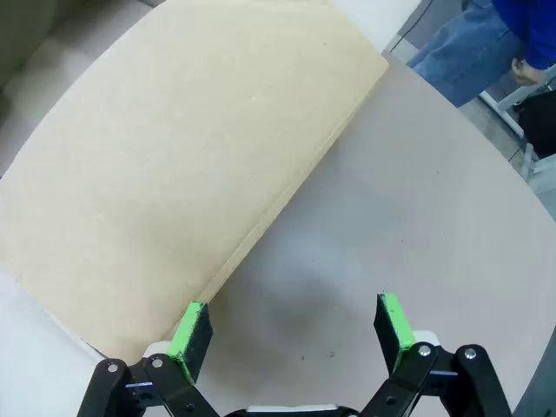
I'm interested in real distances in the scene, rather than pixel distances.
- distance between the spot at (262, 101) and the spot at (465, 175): 0.250 m
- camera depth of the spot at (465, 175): 0.292 m
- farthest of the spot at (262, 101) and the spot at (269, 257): the spot at (269, 257)
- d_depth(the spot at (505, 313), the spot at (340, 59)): 0.107 m
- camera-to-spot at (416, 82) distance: 0.302 m
